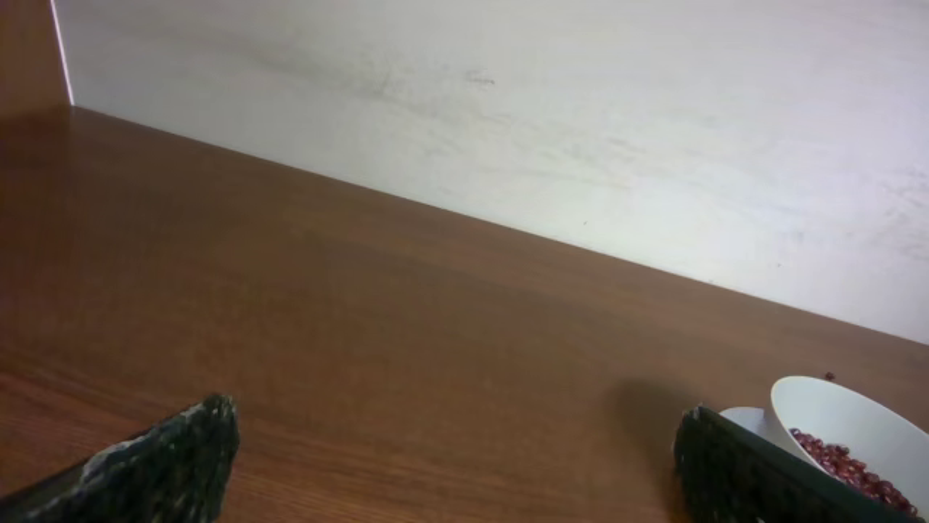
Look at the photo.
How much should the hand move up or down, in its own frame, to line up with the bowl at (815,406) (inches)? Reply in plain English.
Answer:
It's 6.3 in down.
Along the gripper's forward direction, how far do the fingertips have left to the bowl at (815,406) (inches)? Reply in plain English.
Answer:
7.0 in along the approach axis.
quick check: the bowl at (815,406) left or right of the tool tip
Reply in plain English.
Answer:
The answer is right.
